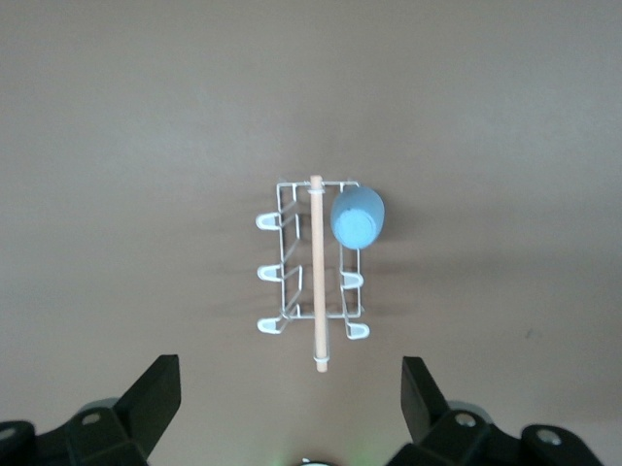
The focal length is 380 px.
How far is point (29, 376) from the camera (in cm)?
69.6
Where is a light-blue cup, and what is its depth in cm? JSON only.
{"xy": [357, 214], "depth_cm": 46.3}
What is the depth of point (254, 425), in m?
0.70
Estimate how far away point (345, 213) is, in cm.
46.4
